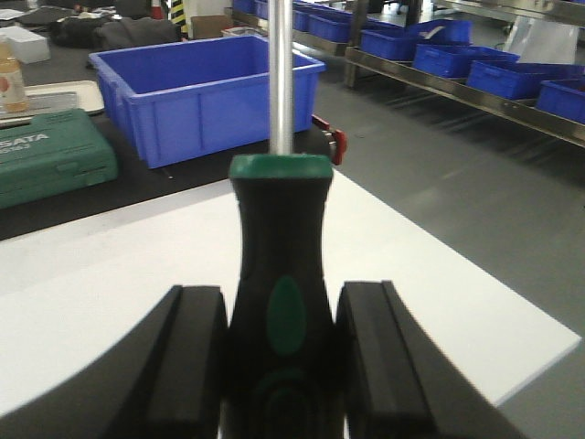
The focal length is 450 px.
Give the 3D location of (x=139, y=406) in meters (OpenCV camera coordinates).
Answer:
(-0.021, 0.031, 0.069)

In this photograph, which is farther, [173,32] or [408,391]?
[173,32]

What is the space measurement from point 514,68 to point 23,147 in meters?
2.916

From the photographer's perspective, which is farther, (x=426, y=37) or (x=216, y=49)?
(x=426, y=37)

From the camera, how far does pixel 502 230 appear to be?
2134 mm

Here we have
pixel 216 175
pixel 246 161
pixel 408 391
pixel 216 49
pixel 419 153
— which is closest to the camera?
pixel 408 391

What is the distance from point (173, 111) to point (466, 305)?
26.16 inches

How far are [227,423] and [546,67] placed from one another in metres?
3.389

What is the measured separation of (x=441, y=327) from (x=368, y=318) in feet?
2.137

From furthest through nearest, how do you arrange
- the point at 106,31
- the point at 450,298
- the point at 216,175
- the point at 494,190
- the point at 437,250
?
1. the point at 494,190
2. the point at 106,31
3. the point at 216,175
4. the point at 437,250
5. the point at 450,298

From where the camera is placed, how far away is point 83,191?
91.5cm

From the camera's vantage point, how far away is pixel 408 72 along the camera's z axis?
3.097m

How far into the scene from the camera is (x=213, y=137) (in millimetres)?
1028

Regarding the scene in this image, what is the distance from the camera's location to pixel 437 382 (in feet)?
0.244

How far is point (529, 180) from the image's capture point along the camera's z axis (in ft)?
8.322

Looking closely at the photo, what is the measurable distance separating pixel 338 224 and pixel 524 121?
6.868 ft

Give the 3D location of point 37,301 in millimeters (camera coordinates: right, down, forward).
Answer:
(-379, 159, 710)

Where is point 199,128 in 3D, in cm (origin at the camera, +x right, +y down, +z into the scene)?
(-17.9, -15.6, 99.6)

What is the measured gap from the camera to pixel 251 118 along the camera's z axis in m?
1.059

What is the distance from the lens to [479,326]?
68.2cm

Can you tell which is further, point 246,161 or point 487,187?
point 487,187

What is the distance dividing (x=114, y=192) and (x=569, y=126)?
2332 millimetres

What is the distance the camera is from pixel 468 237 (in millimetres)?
2079
